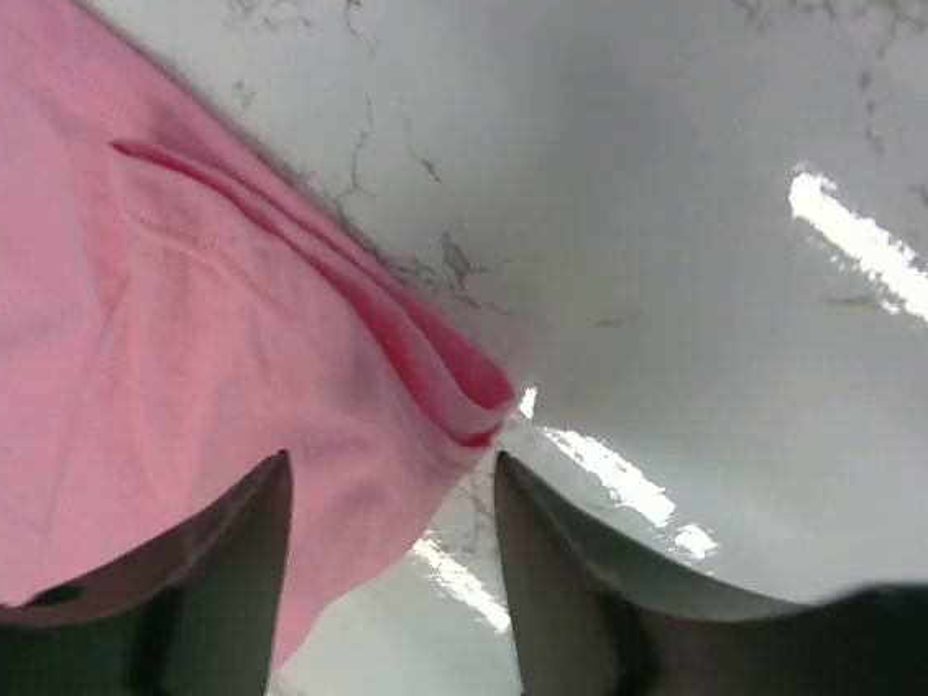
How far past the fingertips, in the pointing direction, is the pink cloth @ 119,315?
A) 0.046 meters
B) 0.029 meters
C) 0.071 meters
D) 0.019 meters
C)

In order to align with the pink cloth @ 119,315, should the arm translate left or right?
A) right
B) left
B)

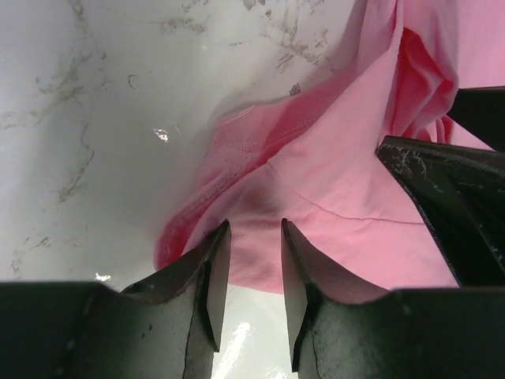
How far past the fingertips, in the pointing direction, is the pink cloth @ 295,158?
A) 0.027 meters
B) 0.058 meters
A)

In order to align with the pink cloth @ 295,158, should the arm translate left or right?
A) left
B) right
B)

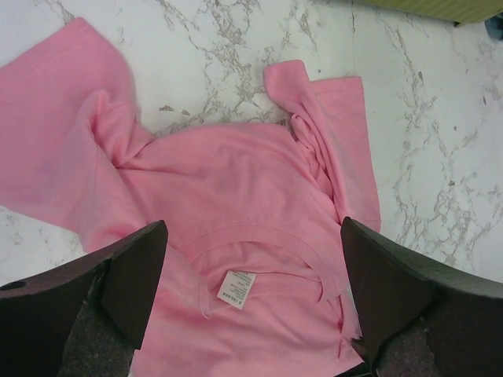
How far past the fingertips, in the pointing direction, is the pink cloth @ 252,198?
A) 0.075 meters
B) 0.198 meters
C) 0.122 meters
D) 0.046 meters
C)

